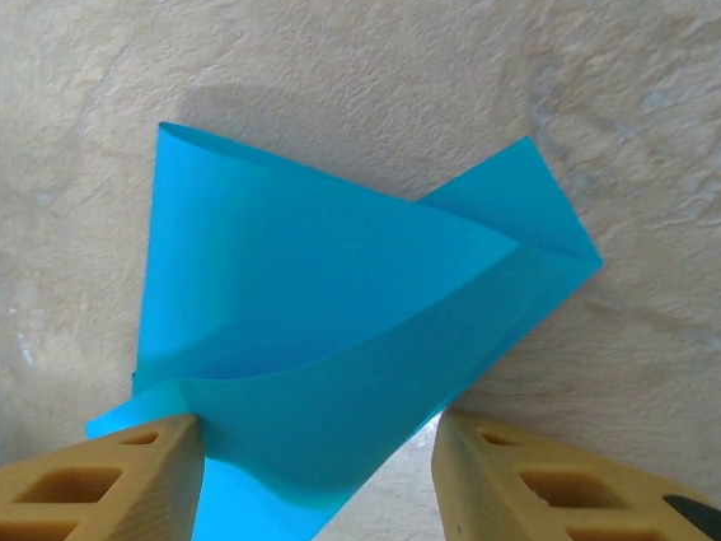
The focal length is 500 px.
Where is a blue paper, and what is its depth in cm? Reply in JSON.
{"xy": [323, 309], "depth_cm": 9.0}
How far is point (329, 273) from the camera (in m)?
0.088
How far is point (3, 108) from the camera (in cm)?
11.0
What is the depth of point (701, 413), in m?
0.075
